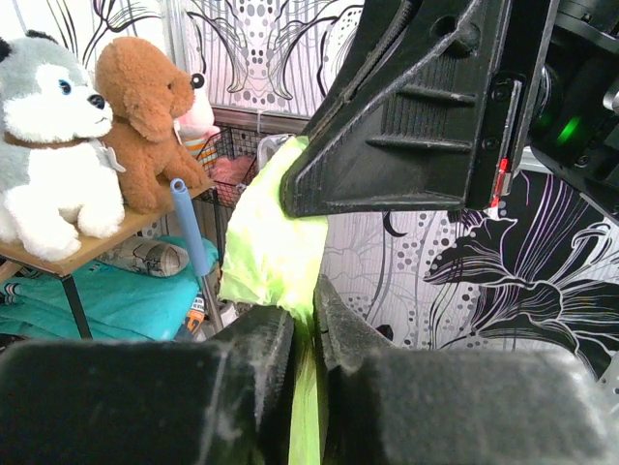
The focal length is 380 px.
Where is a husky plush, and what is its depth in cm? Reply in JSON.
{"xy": [59, 179], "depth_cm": 42.6}
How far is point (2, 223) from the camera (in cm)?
43.1
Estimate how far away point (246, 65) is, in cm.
73.9
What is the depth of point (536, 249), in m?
0.660
